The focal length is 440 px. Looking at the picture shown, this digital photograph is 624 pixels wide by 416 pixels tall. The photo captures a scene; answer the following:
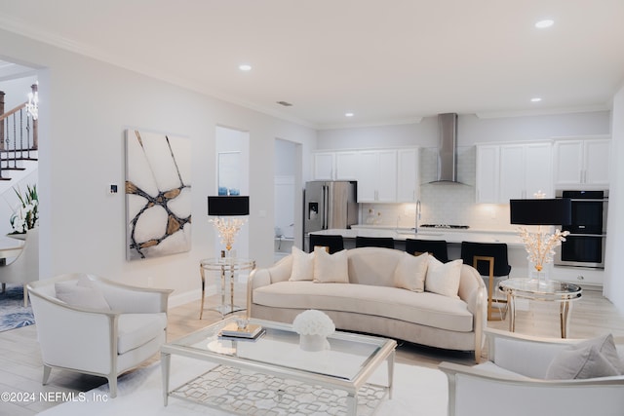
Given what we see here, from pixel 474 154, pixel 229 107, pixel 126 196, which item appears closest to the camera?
pixel 126 196

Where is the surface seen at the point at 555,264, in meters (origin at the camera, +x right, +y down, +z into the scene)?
(3.80, 0.88, 6.81)

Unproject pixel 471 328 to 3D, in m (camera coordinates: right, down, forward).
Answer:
(1.35, 1.02, 3.69)

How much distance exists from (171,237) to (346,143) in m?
4.66

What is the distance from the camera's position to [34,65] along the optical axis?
3.97m

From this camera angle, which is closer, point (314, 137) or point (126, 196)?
point (126, 196)

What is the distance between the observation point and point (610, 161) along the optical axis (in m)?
6.40

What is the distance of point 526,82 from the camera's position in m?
5.61

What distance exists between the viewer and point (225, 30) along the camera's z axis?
392cm

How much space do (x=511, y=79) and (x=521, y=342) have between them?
4016mm

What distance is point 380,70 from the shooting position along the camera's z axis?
514 centimetres

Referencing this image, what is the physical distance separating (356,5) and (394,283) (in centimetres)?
275

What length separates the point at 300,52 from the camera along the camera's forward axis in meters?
4.48

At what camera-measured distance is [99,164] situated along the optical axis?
4.55m

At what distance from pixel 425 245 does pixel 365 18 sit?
113 inches

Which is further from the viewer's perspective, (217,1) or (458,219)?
(458,219)

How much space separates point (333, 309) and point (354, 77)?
9.41 feet

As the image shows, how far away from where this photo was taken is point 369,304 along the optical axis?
4191mm

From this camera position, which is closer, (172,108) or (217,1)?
(217,1)

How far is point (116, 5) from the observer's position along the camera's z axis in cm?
340

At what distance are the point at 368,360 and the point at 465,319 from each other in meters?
1.36

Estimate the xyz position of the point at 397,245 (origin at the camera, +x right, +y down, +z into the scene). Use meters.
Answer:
(1.17, 0.51, 5.96)

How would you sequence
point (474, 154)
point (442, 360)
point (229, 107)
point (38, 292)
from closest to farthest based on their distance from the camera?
point (38, 292) < point (442, 360) < point (229, 107) < point (474, 154)
